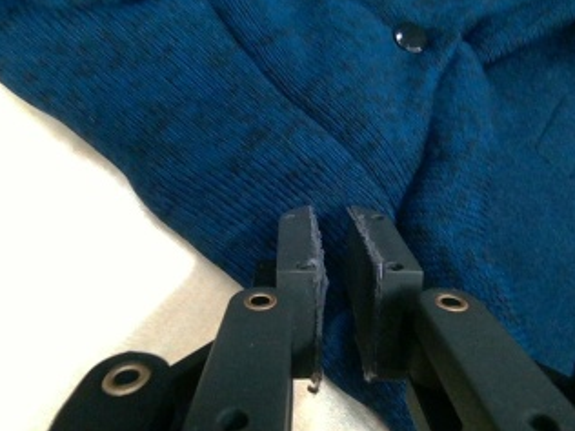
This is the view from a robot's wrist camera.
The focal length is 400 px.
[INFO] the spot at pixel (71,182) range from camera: 11.6 cm.
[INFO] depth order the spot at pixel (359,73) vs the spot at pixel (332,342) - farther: The spot at pixel (359,73).
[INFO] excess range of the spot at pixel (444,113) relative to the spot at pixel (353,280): 3.9 cm.
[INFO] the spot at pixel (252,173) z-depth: 11.2 cm.
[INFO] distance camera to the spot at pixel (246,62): 12.3 cm.
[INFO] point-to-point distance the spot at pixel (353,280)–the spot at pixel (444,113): 7.2 cm.
